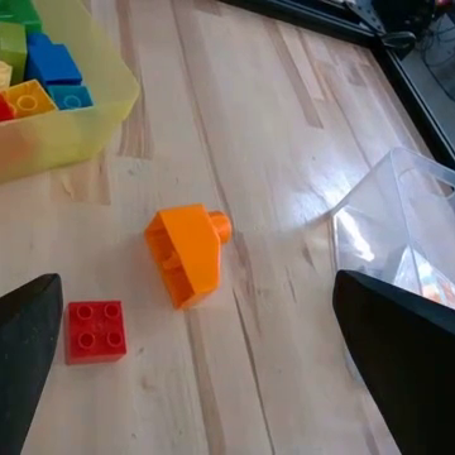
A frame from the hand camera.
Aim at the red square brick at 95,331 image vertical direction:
down
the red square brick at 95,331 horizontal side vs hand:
left
